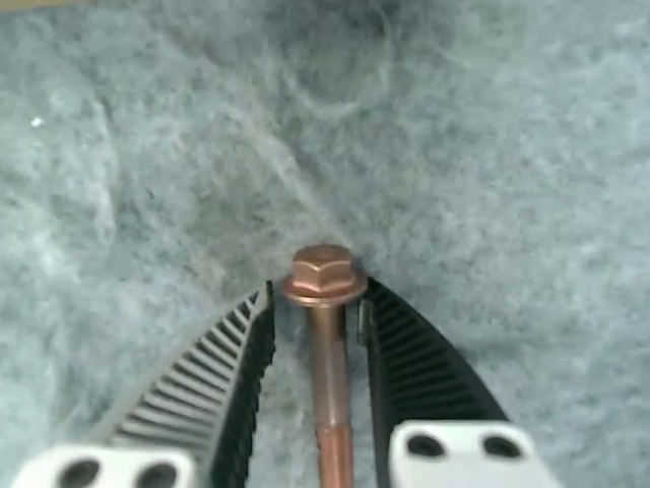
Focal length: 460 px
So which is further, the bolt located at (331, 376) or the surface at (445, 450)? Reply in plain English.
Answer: the bolt located at (331, 376)
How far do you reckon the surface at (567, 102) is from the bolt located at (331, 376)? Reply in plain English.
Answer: Approximately 8.5 cm.
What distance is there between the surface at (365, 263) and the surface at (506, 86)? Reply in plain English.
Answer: Best guess: 5.2 cm.
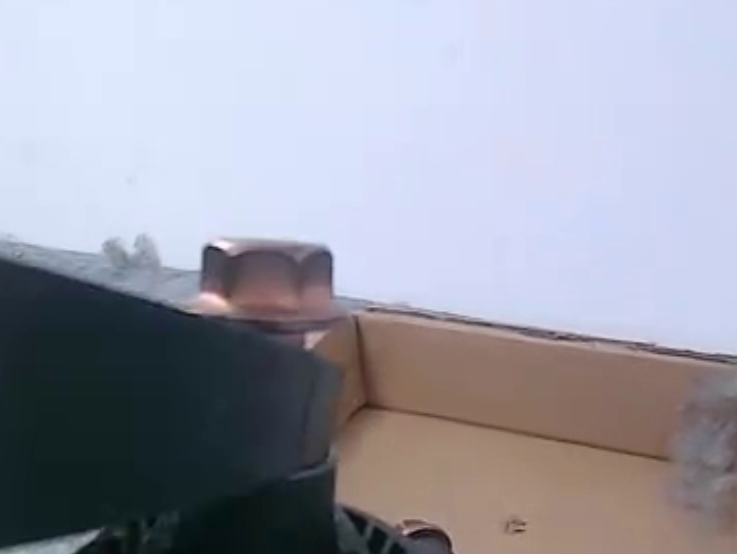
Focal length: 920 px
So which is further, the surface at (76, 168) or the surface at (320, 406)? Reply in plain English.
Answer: the surface at (76, 168)
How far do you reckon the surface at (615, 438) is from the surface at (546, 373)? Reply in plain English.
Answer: Approximately 3.2 cm.
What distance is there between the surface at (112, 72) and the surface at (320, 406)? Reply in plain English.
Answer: Best guess: 44.1 cm.
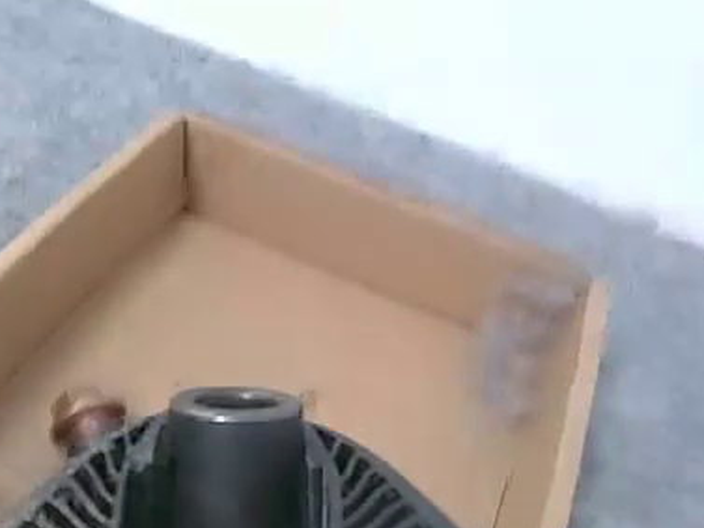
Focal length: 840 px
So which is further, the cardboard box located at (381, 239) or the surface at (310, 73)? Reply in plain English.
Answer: the surface at (310, 73)
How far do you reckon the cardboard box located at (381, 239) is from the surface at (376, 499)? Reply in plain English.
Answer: Approximately 18.3 cm.
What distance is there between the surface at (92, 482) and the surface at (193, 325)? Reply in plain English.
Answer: Best guess: 16.1 cm.
